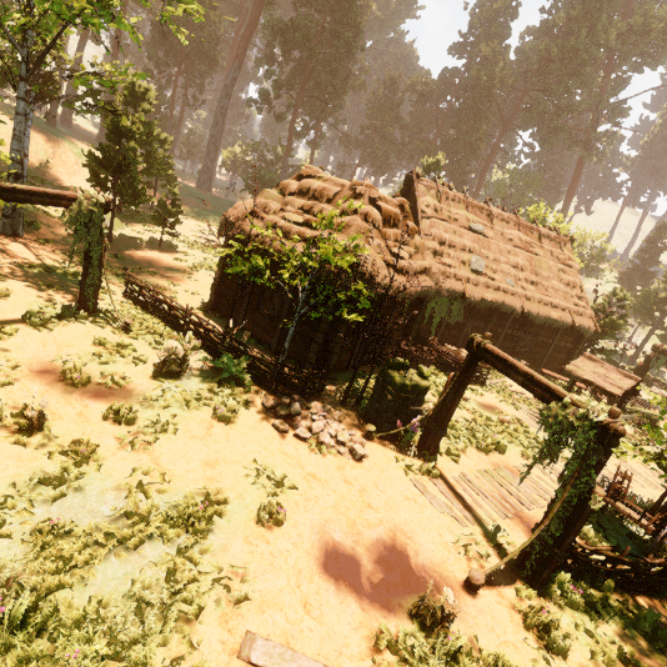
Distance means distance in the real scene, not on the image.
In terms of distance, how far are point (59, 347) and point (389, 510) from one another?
29.7 ft

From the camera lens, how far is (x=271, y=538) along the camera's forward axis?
268 inches

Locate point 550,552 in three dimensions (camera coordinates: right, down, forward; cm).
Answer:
(405, 411, 771)

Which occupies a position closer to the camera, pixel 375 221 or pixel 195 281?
pixel 375 221

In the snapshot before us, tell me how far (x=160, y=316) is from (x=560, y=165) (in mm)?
74196

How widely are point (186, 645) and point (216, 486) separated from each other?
2740mm

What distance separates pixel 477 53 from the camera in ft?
165

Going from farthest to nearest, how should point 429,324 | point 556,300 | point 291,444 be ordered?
point 556,300 > point 429,324 > point 291,444

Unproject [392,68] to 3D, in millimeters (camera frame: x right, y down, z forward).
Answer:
(10251, -46141, 68928)

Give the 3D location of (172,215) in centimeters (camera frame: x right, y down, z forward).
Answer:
(-919, -676, 2245)

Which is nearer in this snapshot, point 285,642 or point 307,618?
point 285,642

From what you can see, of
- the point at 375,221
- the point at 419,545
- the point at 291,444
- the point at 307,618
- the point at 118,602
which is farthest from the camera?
the point at 375,221

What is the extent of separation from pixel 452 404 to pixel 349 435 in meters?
2.84

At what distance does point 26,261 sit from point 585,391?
27.9 meters

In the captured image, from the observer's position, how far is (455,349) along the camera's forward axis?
18.7 m

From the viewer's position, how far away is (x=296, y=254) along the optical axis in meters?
12.6

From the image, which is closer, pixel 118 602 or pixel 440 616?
pixel 118 602

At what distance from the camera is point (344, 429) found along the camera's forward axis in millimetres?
10682

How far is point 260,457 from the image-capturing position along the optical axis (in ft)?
28.3

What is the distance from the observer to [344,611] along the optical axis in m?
6.09

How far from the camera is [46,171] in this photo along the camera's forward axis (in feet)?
100

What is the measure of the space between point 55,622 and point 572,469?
8212 mm

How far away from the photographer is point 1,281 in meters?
11.9
